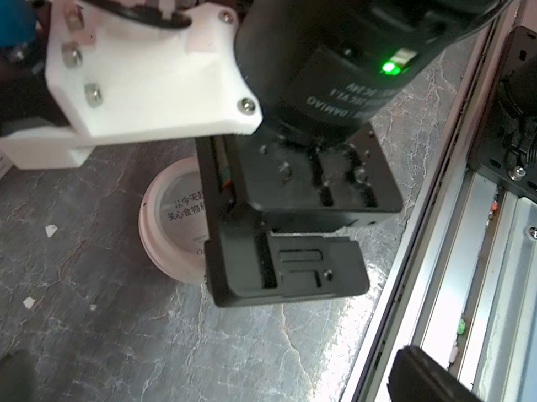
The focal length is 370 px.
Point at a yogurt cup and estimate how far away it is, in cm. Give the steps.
Location: (174, 231)
Edge pixels: (165, 169), (180, 280)
Apparent size = √((180 − 165)² + (280 − 169)²) = 112 px
True size ≈ 6.2 cm
Depth = focal length × true size / apparent size = 370 × 6.2 / 112 = 20.5 cm
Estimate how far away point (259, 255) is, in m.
0.129
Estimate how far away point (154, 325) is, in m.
0.260
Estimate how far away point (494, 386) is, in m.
0.265
